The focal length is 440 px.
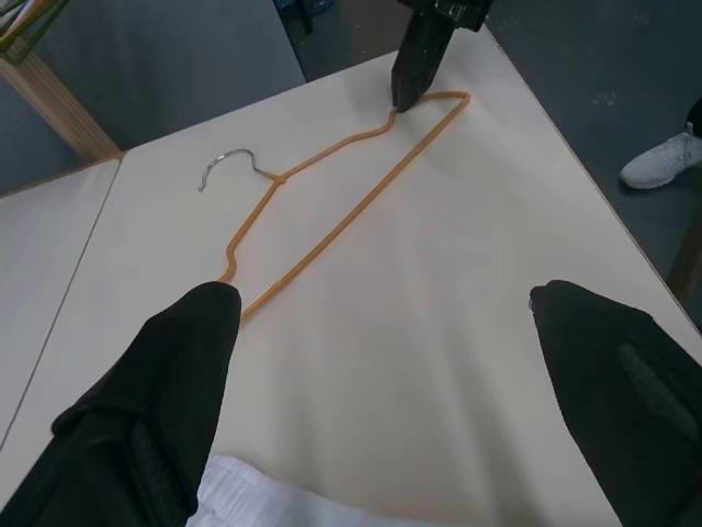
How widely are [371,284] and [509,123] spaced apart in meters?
0.154

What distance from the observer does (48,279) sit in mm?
368

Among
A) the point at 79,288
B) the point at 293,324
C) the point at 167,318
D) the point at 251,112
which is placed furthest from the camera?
the point at 251,112

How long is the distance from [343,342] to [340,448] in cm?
5.5

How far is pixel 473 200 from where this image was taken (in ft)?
0.863

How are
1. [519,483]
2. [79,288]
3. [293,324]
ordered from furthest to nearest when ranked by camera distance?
[79,288], [293,324], [519,483]

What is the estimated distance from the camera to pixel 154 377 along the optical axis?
0.064m

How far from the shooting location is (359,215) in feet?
0.939

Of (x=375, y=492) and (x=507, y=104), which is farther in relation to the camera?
(x=507, y=104)

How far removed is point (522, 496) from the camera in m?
0.161

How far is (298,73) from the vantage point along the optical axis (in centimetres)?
72.5

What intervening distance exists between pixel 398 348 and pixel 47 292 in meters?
0.309

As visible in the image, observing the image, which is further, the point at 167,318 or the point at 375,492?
the point at 375,492

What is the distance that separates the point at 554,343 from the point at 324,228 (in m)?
0.211

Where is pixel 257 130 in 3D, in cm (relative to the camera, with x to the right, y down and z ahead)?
(-8.6, -12.7, 40.3)

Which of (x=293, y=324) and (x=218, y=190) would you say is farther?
(x=218, y=190)

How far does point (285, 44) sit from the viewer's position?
2.259 ft

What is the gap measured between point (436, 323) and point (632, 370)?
15.4 centimetres

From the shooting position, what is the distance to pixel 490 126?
0.981 ft

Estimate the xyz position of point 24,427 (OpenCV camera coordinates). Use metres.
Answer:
(-0.205, 0.102, 0.270)

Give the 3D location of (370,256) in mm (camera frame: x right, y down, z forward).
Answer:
(12, -6, 261)

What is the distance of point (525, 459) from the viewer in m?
0.169

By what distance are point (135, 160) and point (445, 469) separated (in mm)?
428
